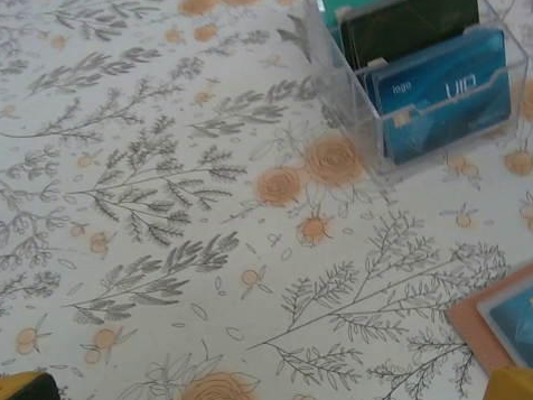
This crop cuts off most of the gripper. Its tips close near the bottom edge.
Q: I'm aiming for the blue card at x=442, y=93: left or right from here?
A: right
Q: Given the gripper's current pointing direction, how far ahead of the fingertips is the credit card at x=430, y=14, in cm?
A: roughly 22.9 cm
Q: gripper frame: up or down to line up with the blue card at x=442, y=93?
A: up
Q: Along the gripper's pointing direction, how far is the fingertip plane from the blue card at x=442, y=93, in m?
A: roughly 0.207 m
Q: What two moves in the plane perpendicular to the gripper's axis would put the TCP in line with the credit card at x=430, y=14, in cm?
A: 9.9 cm to the right, then 7.5 cm up
